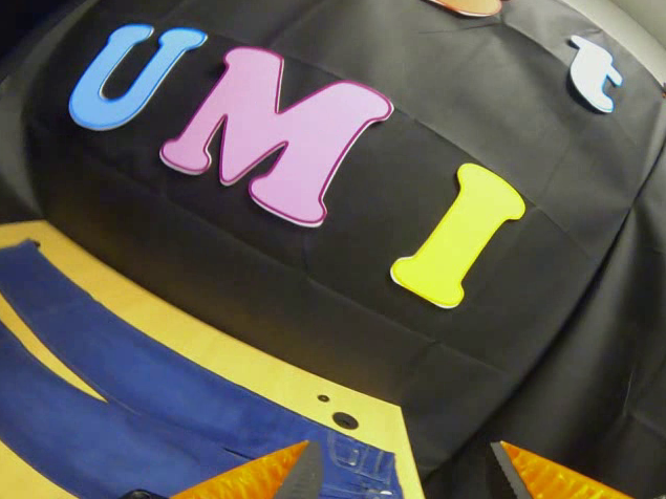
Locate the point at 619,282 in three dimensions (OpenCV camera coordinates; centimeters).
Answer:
(64.8, 6.1, 56.3)

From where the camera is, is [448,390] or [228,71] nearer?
[228,71]

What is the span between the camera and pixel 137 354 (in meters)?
0.443

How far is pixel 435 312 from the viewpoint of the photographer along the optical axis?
0.598 meters

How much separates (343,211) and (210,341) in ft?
1.267

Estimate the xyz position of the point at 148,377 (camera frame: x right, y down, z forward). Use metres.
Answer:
(-0.279, 0.191, 0.403)

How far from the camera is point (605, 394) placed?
0.515 m

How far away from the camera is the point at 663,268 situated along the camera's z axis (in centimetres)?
47.3

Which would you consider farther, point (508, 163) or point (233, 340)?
point (233, 340)

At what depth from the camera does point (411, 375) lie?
0.643 metres

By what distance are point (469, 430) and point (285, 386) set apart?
0.495 m

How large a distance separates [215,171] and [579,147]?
0.711 m

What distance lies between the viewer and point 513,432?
2.025 feet

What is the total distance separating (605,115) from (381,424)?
3.035 ft

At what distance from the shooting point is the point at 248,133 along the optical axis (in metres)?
0.535

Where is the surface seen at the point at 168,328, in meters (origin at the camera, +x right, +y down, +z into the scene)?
(-0.332, 0.159, 0.592)

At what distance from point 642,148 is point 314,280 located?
33.81 inches

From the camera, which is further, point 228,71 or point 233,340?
point 233,340

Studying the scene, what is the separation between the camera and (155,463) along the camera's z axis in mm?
254

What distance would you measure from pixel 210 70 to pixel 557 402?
109.8 centimetres

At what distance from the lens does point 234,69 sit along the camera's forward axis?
0.514m
